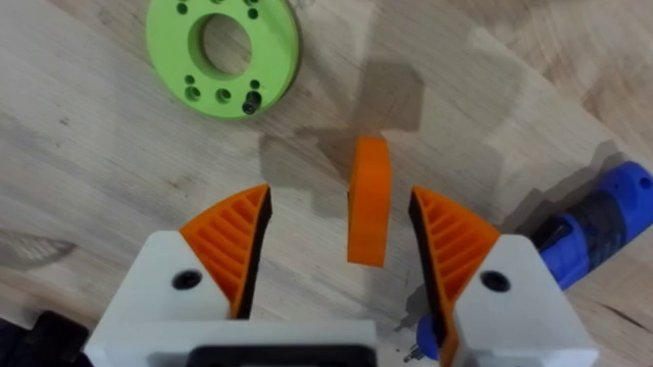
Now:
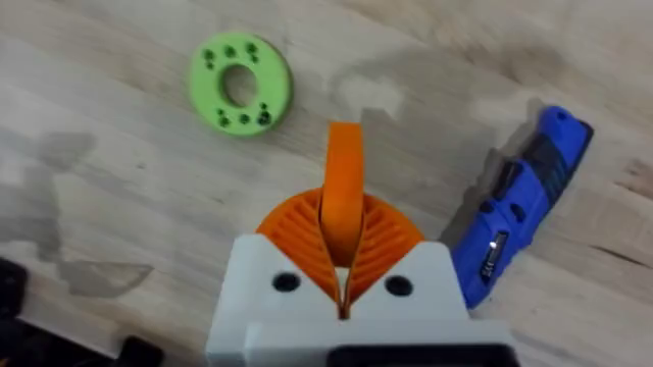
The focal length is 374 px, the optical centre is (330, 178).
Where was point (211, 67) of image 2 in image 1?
[184, 11]
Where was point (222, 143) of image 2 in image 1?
[186, 116]
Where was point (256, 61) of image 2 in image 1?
[254, 16]
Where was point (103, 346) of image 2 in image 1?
[13, 316]
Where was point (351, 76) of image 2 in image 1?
[385, 63]
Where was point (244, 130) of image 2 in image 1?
[220, 112]
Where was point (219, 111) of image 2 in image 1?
[189, 79]
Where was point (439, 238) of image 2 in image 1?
hidden
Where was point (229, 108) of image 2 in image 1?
[203, 77]
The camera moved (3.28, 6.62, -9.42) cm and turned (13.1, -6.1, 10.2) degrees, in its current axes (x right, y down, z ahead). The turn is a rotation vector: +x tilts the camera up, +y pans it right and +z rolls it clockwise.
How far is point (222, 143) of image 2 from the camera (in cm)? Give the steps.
In image 1: (186, 116)
Lens distortion: small
Corrected for the turn = (186, 116) rotated by (-13.1, 6.1, -10.2) degrees = (230, 224)
Disparity in y = 224 - 143 = 81 px
Pixels from centre = 224 - 178 = 46 px
Depth = (focal length · move down - pixels from centre · move ahead) / disparity = (374 · 6.62 - 46 · (-9.42)) / 81 = (2475.88 - (-433.32)) / 81 = 2909.2 / 81 = 35.9 cm
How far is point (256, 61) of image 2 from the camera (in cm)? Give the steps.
In image 1: (254, 16)
Lens distortion: small
Corrected for the turn = (254, 16) rotated by (-13.1, 6.1, -10.2) degrees = (280, 122)
Disparity in y = 122 - 61 = 61 px
Pixels from centre = 122 - 178 = -56 px
Depth = (focal length · move down - pixels from centre · move ahead) / disparity = (374 · 6.62 - (-56) · (-9.42)) / 61 = (2475.88 - 527.52) / 61 = 1948.36 / 61 = 31.9 cm
